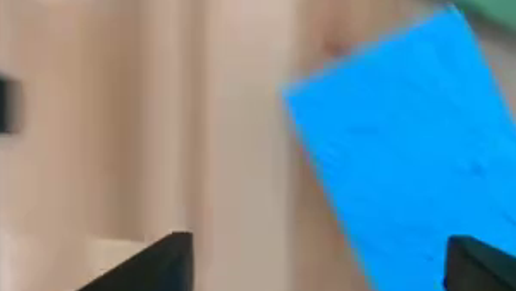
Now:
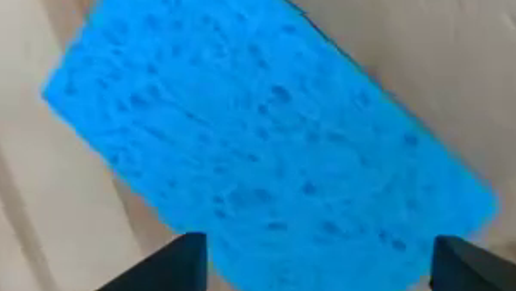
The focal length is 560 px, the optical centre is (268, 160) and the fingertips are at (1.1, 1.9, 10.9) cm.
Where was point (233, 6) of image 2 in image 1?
[468, 92]
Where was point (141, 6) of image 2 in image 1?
[398, 64]
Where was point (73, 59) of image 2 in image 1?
[320, 80]
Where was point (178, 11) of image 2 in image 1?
[424, 79]
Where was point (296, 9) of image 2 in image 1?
[510, 115]
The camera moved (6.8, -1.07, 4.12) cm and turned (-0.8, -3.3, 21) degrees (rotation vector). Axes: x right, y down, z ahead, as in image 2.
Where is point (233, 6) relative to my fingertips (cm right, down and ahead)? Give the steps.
Match in image 1: (468, 92)
Lens distortion: small
Without the rotation = (468, 92) rotated by (0.8, 3.3, -21) degrees = (465, 8)
Disparity in x = 465 - 233 = 232 px
Pixels from centre = 465 - 268 = 197 px
Depth = (focal length * move right - pixels from centre * move ahead) / disparity = (560 * 6.8 - 197 * 4.12) / 232 = (3808 - 811.64) / 232 = 2996.36 / 232 = 12.9 cm
Right of the camera = (x - centre x) * depth / focal length = (233 - 268) * 12.9 / 560 = -0.8 cm
Down from the camera = (y - centre y) * depth / focal length = (6 - 160) * 12.9 / 560 = -3.5 cm
Offset = (right, down, depth) - fingertips = (-0.8, -3.5, 12.9) - (1.1, 1.9, 10.9) = (-1.9, -5.4, 2.0) cm
Would the fingertips close on that exact spot? no
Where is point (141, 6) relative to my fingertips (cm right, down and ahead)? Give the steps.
Match in image 1: (398, 64)
Lens distortion: small
Without the rotation = (398, 64) rotated by (0.8, 3.3, -21) degrees = (387, 8)
Disparity in x = 387 - 141 = 246 px
Pixels from centre = 387 - 268 = 119 px
Depth = (focal length * move right - pixels from centre * move ahead) / disparity = (560 * 6.8 - 119 * 4.12) / 246 = (3808 - 490.28) / 246 = 3317.72 / 246 = 13.5 cm
Right of the camera = (x - centre x) * depth / focal length = (141 - 268) * 13.5 / 560 = -3.1 cm
Down from the camera = (y - centre y) * depth / focal length = (6 - 160) * 13.5 / 560 = -3.7 cm
Offset = (right, down, depth) - fingertips = (-3.1, -3.7, 13.5) - (1.1, 1.9, 10.9) = (-4.2, -5.6, 2.6) cm
Would the fingertips close on that exact spot? no
